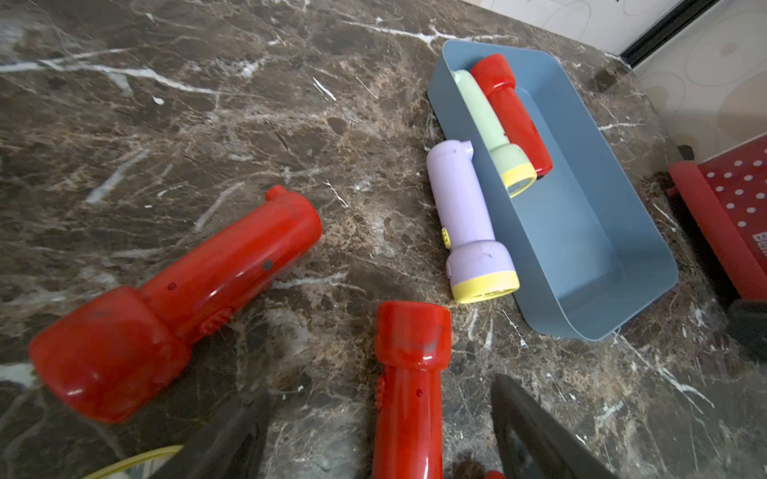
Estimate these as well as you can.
Suppose a grasp at the current spot misses the lilac flashlight at x=483, y=278. Seen from the camera, which side of the empty grasp is the lilac flashlight at x=483, y=278 on, left or right?
a) left b) right
b

Is the lilac flashlight at x=483, y=278 in the direction the gripper goes when it moves left in the camera image?
a) yes b) no
b

